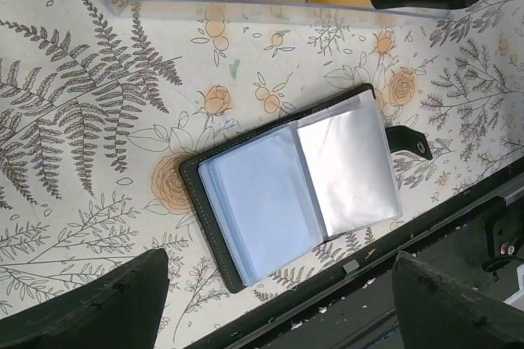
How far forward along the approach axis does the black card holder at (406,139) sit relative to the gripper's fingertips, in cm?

17.1 cm forward.

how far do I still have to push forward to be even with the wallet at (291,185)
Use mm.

Looks like 126 mm.

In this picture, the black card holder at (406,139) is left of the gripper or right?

Right for the black card holder at (406,139).

